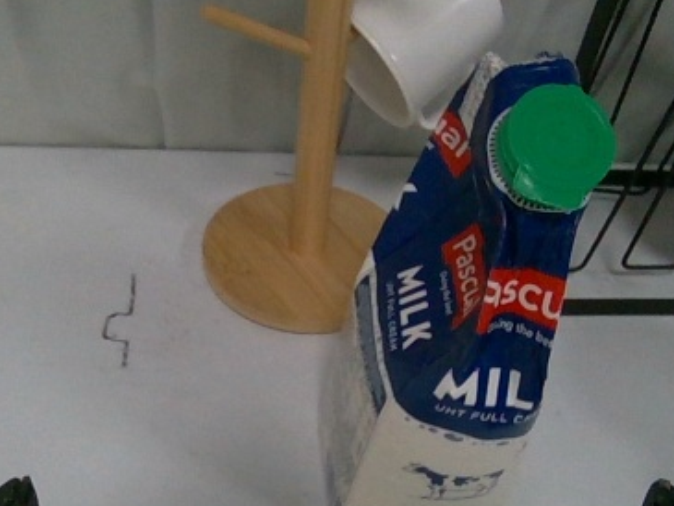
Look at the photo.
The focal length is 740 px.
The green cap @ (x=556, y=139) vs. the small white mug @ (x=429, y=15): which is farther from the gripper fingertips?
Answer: the small white mug
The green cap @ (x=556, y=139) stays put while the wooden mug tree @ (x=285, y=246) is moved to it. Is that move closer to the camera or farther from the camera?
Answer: closer
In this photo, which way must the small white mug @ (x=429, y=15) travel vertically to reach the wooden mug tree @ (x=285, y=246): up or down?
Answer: down
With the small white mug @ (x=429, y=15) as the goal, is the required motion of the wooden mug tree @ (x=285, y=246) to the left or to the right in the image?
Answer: right
